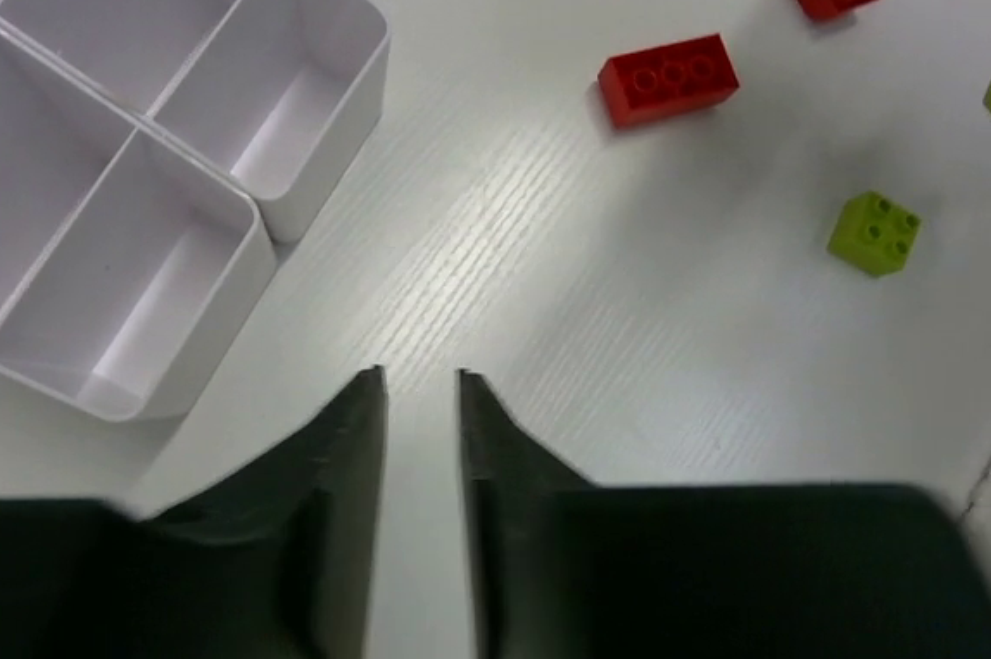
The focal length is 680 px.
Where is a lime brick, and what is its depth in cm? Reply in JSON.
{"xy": [876, 233], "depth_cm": 34.2}
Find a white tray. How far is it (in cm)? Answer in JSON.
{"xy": [123, 59], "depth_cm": 29.1}
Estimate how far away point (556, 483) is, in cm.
8.6
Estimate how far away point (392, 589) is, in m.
0.301
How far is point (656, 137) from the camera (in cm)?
35.7
